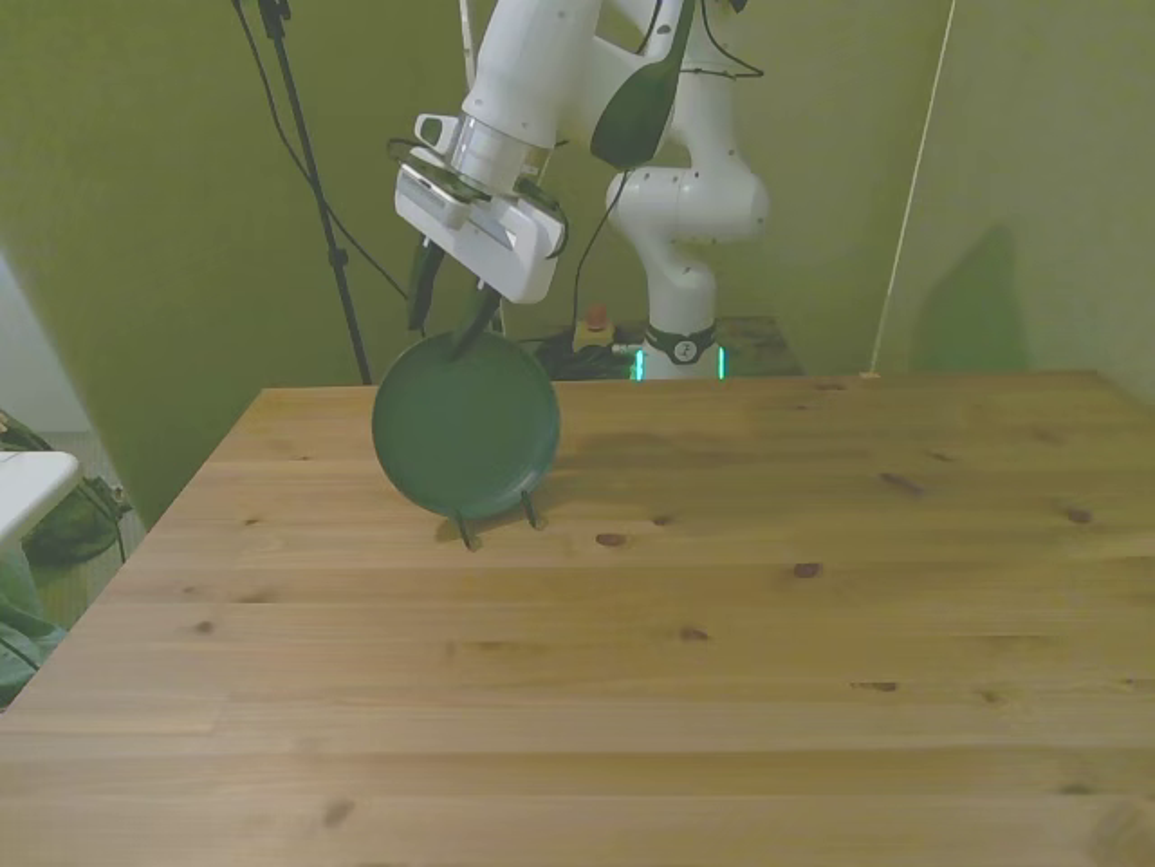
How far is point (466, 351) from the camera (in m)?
0.70
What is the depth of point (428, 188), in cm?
67.3
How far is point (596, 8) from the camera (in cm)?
57.2
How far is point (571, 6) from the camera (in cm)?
54.8
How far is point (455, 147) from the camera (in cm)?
60.8
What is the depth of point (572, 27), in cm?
55.6
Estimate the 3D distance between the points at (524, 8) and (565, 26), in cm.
3.4
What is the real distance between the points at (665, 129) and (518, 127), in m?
0.15
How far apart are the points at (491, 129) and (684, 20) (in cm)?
26.3
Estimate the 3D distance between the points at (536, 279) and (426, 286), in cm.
15.8
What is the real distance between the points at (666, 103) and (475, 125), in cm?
18.3
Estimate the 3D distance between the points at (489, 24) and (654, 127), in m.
0.17
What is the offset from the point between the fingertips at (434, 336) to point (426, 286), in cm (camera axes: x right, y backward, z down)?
-0.7, 0.1, -5.2
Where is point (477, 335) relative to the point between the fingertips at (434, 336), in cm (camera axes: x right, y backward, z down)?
4.9, 3.1, 0.3
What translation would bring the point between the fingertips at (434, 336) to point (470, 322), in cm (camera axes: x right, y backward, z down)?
4.5, 5.1, -0.7
